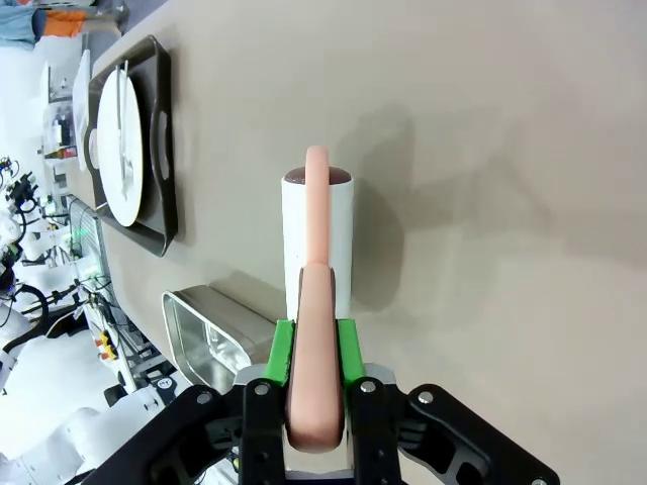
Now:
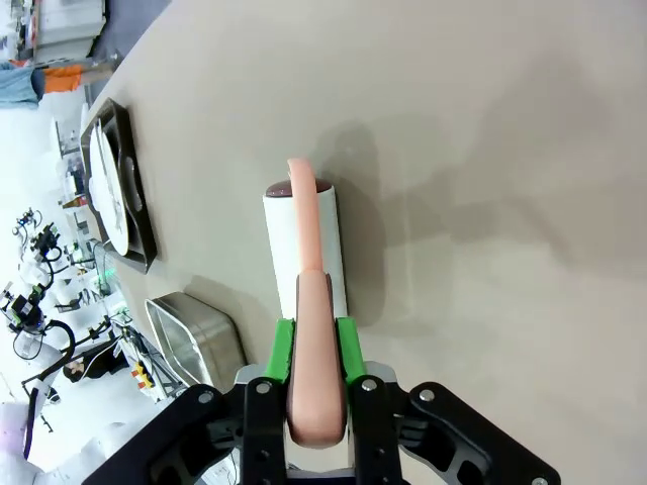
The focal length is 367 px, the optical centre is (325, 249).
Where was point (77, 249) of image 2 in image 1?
[50, 202]
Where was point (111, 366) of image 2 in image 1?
[70, 328]
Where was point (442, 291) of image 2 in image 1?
[621, 352]
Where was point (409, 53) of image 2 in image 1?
out of view
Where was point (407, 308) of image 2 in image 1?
[575, 365]
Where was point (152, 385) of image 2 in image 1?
[115, 357]
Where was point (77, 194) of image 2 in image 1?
[62, 145]
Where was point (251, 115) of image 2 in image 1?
[413, 96]
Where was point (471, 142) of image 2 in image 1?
out of view
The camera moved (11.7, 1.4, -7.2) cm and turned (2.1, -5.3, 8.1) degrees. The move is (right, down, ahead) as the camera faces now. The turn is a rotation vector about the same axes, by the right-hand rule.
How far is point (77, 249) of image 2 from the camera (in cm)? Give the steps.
In image 1: (50, 202)
Lens distortion: too large to triangulate
Depth: about 330.7 cm
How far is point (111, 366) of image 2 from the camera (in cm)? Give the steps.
In image 1: (70, 328)
Lens distortion: too large to triangulate
Depth: about 410.1 cm
